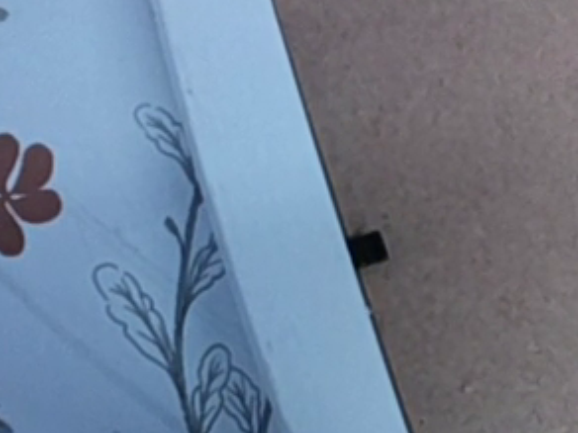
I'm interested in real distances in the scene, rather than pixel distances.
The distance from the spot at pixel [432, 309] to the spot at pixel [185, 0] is 2.4 inches.
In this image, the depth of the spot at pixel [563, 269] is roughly 4.1 inches.
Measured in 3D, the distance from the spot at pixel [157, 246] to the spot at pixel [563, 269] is 2.5 inches.
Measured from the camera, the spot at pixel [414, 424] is 3.8 inches away.
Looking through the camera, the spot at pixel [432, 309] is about 3.9 inches away.
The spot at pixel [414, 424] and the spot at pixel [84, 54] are 3.0 inches apart.
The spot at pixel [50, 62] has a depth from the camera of 3.9 inches.
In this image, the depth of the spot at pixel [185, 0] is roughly 3.9 inches.
